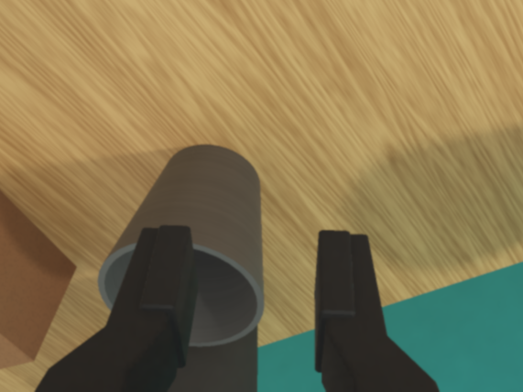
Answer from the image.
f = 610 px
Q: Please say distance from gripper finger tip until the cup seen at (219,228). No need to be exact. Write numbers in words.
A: One hundred twenty millimetres.
